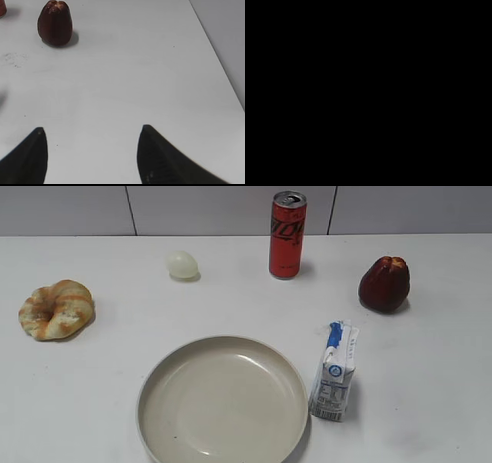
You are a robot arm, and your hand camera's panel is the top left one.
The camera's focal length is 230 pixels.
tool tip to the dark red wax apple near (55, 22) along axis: 312 millimetres
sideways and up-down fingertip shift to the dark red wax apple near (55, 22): Left 60 millimetres, up 24 millimetres
